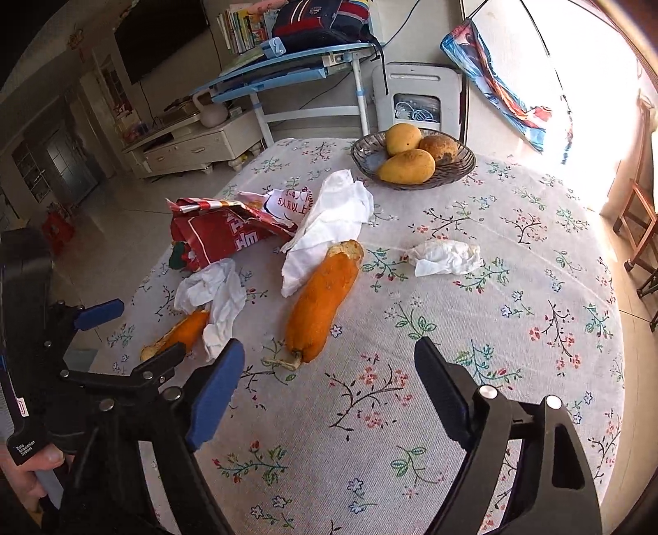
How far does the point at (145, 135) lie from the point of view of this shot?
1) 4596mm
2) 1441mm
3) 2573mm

2

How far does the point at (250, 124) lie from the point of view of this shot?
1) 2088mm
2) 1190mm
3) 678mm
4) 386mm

2

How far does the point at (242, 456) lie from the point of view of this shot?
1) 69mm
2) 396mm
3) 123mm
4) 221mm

3

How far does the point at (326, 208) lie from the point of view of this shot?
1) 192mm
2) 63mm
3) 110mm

1

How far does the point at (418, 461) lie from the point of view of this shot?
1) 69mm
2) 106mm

2

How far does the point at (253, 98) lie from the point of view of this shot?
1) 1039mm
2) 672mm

1

